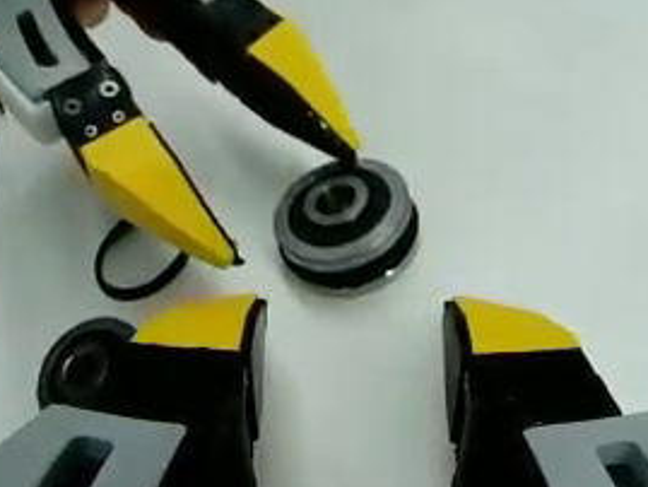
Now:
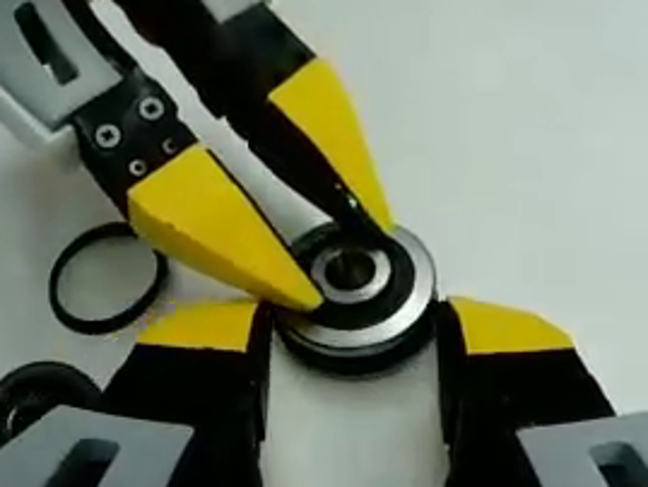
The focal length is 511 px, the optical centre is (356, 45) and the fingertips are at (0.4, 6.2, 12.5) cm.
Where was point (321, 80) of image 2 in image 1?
[290, 36]
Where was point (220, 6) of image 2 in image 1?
out of view
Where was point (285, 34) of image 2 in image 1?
[258, 7]
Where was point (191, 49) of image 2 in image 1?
[185, 32]
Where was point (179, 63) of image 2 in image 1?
[180, 48]
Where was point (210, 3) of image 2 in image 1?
out of view
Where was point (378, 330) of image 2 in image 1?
[362, 243]
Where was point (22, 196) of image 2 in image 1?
[60, 204]
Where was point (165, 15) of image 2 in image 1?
[162, 10]
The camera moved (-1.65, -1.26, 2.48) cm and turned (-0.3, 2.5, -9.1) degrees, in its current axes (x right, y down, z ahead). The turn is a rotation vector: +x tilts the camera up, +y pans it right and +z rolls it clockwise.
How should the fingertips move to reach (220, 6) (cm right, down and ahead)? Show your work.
Same point in image 1: out of view, so can't triangulate
Depth ≈ 13.1 cm
Right of the camera ≈ -3.6 cm
Down from the camera ≈ -1.1 cm
From the fingertips = (right, down, depth) - fingertips = (-3.6, -1.1, 13.1) - (0.4, 6.2, 12.5) = (-4.0, -7.3, 0.6) cm
Between the fingers? no
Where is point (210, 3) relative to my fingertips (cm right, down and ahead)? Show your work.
Same point in image 1: out of view, so can't triangulate
Depth ≈ 13.1 cm
Right of the camera = (x - centre x) * depth / focal length = (210 - 356) * 13.1 / 511 = -3.7 cm
Down from the camera = (y - centre y) * depth / focal length = (3 - 45) * 13.1 / 511 = -1.1 cm
From the fingertips = (right, down, depth) - fingertips = (-3.7, -1.1, 13.1) - (0.4, 6.2, 12.5) = (-4.1, -7.3, 0.6) cm
Between the fingers? no
